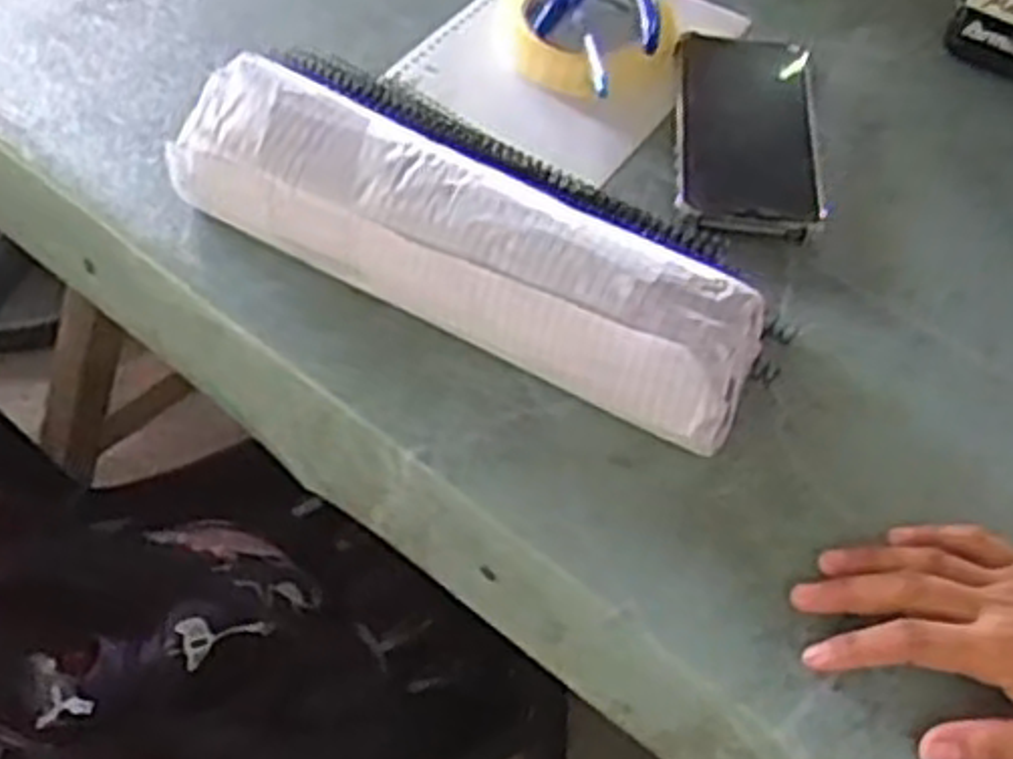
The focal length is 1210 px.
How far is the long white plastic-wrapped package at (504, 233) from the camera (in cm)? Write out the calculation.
Edge pixels: (185, 119), (744, 382)
Physical span ≈ 28.6 cm
Apparent span = √((744 − 185)² + (382 − 119)²) = 618 px
Distance = focal length × physical span / apparent span = 1210 × 28.6 / 618 = 56.0 cm
